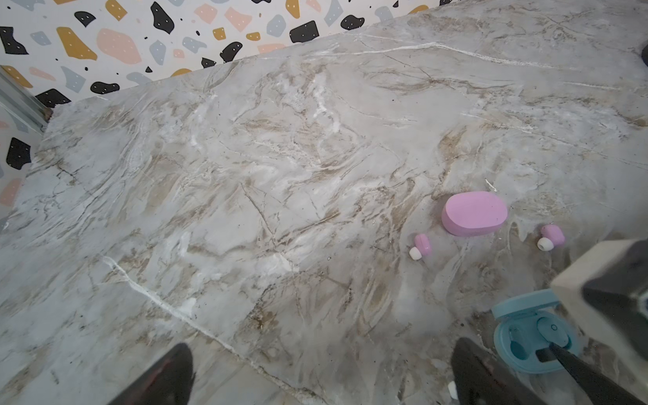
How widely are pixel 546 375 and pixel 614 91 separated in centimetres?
38.2

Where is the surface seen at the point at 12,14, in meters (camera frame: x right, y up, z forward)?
(-0.471, 0.266, 0.399)

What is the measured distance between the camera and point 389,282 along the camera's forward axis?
26.3 centimetres

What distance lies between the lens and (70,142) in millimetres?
430

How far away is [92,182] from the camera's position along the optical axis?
1.240ft

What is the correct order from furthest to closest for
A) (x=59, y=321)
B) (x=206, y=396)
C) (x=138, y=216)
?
1. (x=138, y=216)
2. (x=59, y=321)
3. (x=206, y=396)

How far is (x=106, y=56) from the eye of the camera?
47.1cm

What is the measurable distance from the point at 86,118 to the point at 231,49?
28.0 centimetres

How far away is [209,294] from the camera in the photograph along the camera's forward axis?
0.27m

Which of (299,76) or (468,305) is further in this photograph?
(299,76)

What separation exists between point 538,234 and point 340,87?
1.065 ft

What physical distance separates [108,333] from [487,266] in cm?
38.8

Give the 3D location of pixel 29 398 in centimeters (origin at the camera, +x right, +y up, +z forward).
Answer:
(-27.7, -17.2, 23.9)

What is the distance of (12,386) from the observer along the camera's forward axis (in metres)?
0.25

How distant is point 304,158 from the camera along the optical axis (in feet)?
1.18

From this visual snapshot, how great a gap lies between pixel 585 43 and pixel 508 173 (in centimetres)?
30.1

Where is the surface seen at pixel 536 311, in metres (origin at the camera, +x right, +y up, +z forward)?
(0.179, -0.086, 0.221)

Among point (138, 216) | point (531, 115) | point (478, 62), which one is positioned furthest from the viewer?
point (478, 62)

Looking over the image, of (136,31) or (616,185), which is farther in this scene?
(136,31)

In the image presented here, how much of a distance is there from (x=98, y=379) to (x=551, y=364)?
1.286 feet

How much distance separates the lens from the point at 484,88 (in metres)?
0.40

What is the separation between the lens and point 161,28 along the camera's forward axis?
18.26 inches
